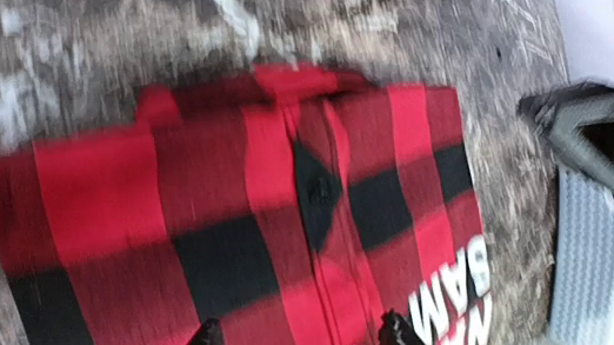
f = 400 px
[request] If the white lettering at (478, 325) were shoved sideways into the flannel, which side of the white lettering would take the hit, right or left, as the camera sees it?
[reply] left
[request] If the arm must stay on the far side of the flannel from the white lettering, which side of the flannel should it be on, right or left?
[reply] left
